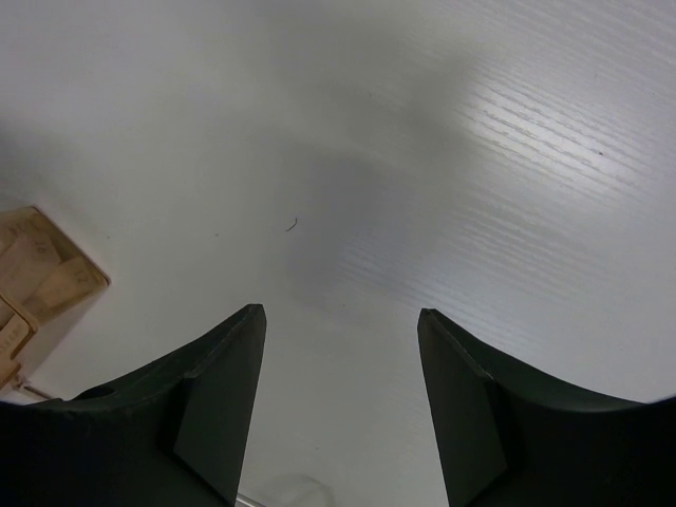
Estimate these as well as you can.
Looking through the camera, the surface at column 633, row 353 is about 22.7 cm away.
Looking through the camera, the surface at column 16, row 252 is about 25.9 cm away.
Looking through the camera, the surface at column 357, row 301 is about 25.1 cm away.
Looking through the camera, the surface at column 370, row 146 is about 21.7 cm away.
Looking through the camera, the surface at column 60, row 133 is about 25.2 cm away.
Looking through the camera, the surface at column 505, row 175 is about 20.8 cm away.
